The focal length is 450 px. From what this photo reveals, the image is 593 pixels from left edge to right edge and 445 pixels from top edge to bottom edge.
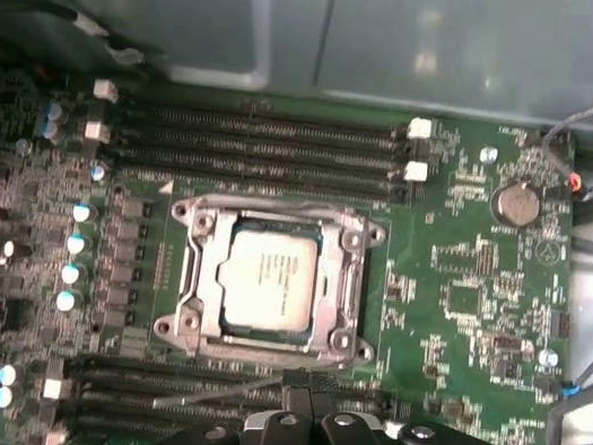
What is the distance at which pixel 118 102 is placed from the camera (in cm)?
21.2

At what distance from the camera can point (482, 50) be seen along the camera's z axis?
0.167 meters

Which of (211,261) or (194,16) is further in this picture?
(211,261)

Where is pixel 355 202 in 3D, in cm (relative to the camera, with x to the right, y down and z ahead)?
(2.9, -1.0, 22.1)

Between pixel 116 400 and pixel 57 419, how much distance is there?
25 millimetres

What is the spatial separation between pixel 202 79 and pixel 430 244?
0.460 ft

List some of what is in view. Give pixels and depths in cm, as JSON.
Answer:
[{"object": "green motherboard", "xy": [463, 304], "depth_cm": 21.8}, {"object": "socket", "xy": [273, 282], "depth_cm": 20.7}, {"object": "round coin battery", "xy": [516, 202], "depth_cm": 21.9}]

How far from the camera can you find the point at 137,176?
0.713 feet

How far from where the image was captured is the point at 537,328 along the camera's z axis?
0.717 ft

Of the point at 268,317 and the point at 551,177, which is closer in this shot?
the point at 268,317

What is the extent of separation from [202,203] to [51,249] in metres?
0.077

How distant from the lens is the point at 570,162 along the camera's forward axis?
0.753ft

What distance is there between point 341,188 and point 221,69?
8.2 cm

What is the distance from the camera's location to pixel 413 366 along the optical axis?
214 mm

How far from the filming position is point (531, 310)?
220 millimetres

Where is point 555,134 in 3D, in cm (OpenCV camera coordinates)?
(12.6, -4.3, 21.9)

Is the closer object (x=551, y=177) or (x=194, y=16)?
(x=194, y=16)

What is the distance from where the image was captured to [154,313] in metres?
0.211
